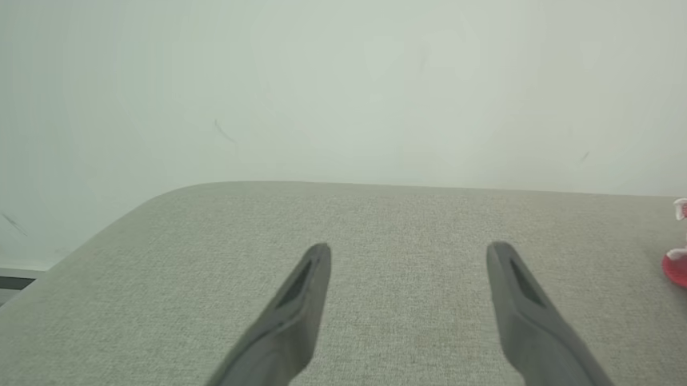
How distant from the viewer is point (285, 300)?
0.087m

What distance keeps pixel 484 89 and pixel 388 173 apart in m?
0.201

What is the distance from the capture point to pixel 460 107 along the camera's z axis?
23.92 inches

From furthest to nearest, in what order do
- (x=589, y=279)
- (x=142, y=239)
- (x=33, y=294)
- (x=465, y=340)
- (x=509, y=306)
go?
(x=142, y=239) > (x=33, y=294) > (x=589, y=279) > (x=465, y=340) > (x=509, y=306)

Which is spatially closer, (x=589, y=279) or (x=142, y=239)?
(x=589, y=279)

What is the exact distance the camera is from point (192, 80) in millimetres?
663

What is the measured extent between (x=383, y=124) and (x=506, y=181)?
227 mm

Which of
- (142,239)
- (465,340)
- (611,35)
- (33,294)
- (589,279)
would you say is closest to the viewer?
(465,340)

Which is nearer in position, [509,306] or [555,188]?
[509,306]

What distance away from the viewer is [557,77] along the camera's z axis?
564mm

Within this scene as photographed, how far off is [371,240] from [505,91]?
38.2cm

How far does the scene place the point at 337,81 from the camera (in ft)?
2.055

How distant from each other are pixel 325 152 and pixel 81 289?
1.342 feet

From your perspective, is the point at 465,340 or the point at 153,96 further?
the point at 153,96

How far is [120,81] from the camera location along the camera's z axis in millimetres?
684

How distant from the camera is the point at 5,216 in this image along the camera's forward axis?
0.832m

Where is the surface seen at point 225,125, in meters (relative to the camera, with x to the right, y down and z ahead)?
(-0.189, -0.107, 0.681)

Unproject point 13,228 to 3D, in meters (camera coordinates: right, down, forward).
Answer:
(-0.652, 0.072, 0.840)

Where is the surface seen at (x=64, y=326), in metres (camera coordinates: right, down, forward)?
(-0.200, 0.096, 0.293)

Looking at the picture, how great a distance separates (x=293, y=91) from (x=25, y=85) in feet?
1.464

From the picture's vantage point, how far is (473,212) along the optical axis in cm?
38.7

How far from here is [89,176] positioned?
0.763 m

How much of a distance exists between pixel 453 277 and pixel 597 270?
4.70 inches
